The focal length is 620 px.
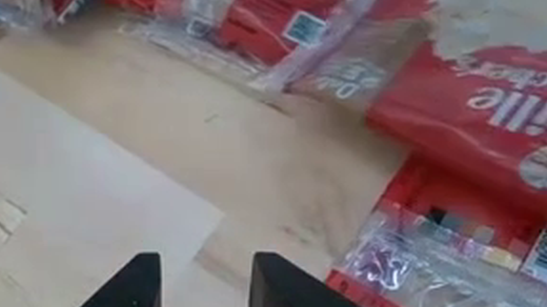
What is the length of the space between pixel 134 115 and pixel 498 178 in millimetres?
135

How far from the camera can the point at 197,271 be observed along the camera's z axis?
0.215 meters

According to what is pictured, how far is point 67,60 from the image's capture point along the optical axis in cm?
26.7

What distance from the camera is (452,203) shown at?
0.663ft

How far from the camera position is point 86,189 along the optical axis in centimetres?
23.6

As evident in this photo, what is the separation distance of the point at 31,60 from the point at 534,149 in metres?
0.204

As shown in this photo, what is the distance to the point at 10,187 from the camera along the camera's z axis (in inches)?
9.54

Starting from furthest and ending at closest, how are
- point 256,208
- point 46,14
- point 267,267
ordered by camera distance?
point 46,14
point 256,208
point 267,267

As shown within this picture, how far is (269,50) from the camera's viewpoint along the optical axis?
24.5cm

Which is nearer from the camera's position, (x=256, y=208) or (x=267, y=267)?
(x=267, y=267)

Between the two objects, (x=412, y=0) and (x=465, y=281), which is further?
(x=412, y=0)

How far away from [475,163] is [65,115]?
0.159m

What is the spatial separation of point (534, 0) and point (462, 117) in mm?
51

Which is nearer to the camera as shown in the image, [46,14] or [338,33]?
[338,33]

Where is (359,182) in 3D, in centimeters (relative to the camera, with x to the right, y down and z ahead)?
(2.8, 1.0, 22.0)

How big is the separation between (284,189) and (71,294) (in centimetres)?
8.7

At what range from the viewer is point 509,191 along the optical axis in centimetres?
18.7

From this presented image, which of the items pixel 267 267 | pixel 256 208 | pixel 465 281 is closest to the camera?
pixel 267 267

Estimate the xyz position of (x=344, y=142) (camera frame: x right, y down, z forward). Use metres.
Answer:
(0.023, -0.004, 0.228)

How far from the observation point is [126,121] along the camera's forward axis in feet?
0.810

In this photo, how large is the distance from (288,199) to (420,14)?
0.251 ft

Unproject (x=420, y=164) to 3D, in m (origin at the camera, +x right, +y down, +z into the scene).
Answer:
(0.045, 0.004, 0.210)

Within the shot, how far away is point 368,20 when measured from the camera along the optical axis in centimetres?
22.7
